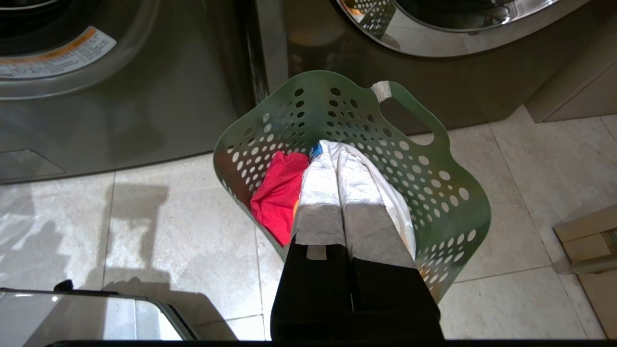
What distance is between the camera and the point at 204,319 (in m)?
0.624

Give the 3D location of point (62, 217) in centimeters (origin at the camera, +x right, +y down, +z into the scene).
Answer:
(-56.4, 10.2, 70.5)

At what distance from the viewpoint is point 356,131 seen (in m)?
0.586

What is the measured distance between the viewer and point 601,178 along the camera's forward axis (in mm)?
794

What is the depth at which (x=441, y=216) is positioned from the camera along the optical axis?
541mm

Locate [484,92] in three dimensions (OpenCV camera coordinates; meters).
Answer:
(0.389, -0.179, 0.697)

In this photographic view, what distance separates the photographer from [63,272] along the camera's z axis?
65.7 cm

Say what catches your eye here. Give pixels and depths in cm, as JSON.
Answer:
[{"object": "cardboard box", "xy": [588, 240], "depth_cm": 65.0}, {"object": "red cloth", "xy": [279, 193], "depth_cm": 62.5}, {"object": "laundry basket", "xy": [434, 193], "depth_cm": 53.4}]

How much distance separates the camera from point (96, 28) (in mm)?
467

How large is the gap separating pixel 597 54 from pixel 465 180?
1.707 feet

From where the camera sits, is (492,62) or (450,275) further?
(492,62)

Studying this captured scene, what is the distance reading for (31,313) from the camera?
1.325 ft

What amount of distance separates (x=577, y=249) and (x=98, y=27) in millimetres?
1001

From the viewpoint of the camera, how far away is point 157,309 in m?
0.410

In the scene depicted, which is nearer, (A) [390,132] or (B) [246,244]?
(A) [390,132]

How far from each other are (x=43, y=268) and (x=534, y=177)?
45.69 inches

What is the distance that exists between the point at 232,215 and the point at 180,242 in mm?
125

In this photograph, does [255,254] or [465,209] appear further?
[255,254]
